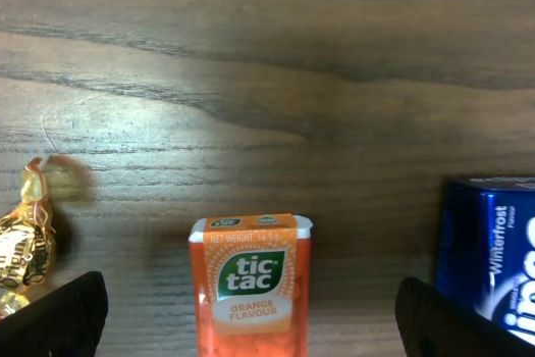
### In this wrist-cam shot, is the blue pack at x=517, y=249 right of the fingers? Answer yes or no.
yes

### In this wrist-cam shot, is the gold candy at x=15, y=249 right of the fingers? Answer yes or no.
no

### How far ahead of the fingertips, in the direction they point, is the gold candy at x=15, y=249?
roughly 6 millimetres

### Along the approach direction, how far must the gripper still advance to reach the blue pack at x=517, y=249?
roughly 13 millimetres

